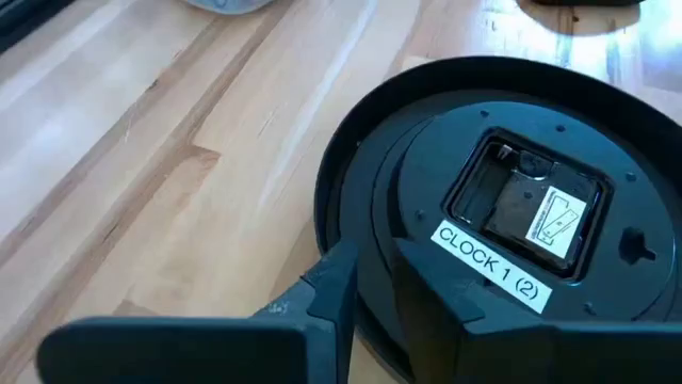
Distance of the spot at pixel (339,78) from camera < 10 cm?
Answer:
nope
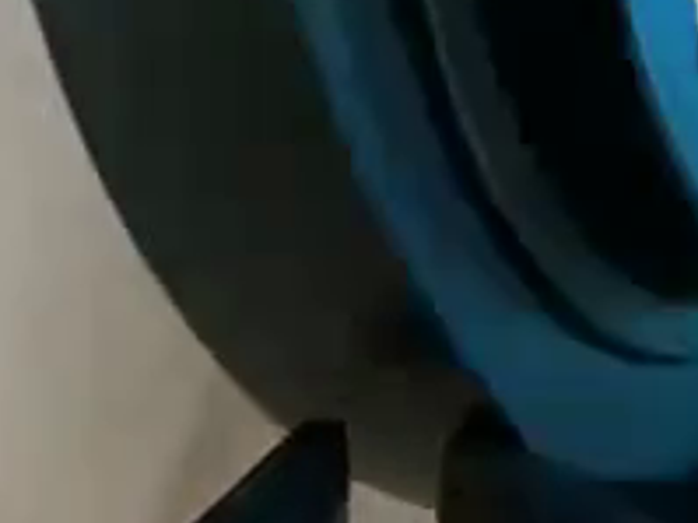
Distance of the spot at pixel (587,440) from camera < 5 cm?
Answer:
nope
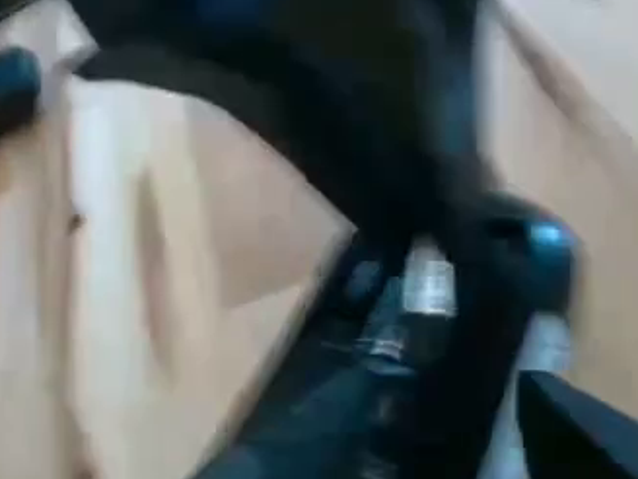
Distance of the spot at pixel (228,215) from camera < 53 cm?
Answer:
yep
